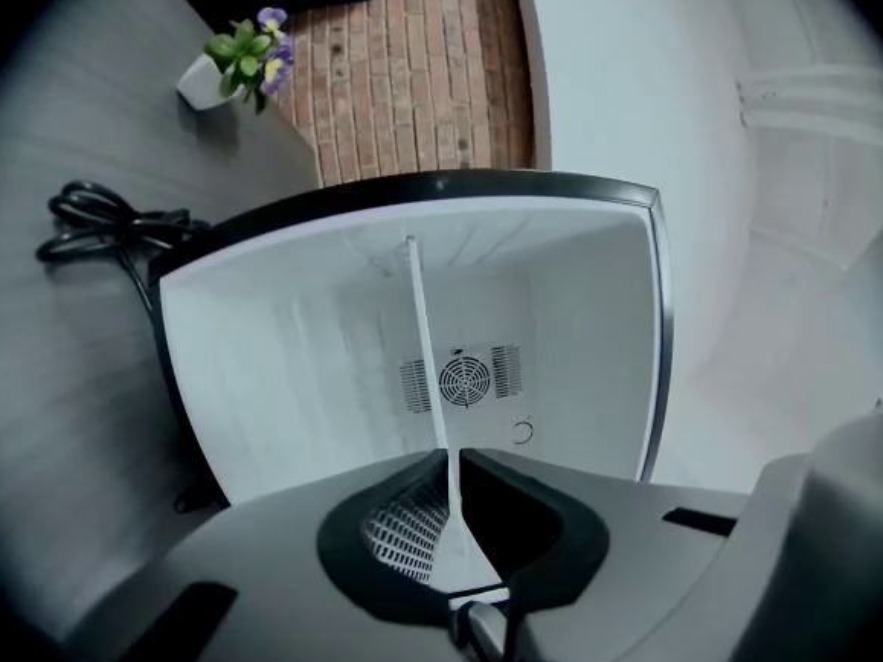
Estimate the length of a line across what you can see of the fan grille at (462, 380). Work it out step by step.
Real size ≈ 8.0 cm
Edge pixels: (446, 364), (481, 399)
Size in pixels = √((481 − 446)² + (399 − 364)²) = 49 px
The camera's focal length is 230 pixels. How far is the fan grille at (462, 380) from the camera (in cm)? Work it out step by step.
Depth = focal length × real size / size in pixels = 230 × 8.0 / 49 = 37.6 cm
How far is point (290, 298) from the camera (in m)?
0.29
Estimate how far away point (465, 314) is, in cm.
34.5
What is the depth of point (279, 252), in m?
0.13
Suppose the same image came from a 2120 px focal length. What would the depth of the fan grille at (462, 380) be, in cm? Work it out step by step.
Depth = focal length × real size / size in pixels = 2120 × 8.0 / 49 = 346.1 cm
